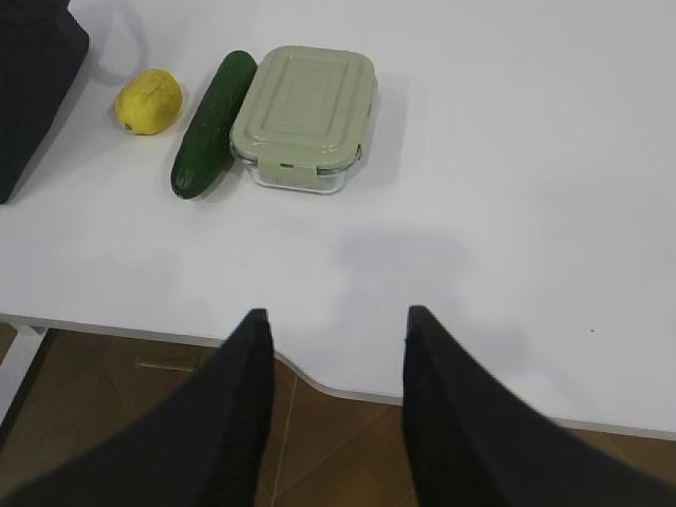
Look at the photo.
How far must I push the gripper forward so the fingertips line up with the lemon at x=149, y=102? I need it in mm.
=> 374 millimeters.
Quick one: fingertip distance to the cucumber at x=203, y=155? I need it in mm.
=> 336 millimeters.
The lemon at x=149, y=102: left or right of the hand?
=> Left.
